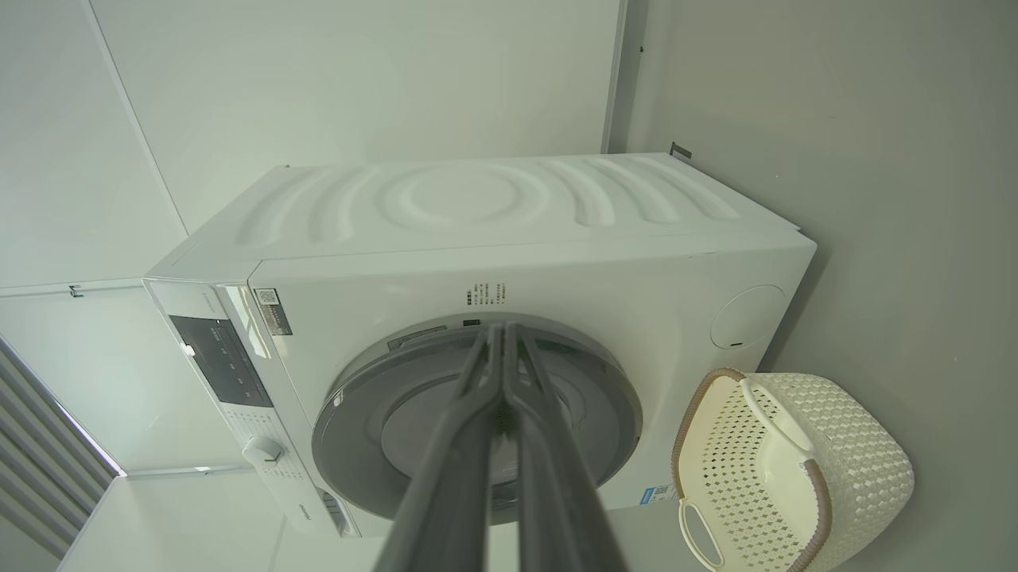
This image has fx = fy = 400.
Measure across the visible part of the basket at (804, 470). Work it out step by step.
Physical size ≈ 30.8 cm
Edge pixels: (673, 470), (911, 470)
Size in the image = 911 - 673 = 238 px
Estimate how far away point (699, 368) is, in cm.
57.0
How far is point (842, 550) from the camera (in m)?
0.39
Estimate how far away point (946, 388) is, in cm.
36.5
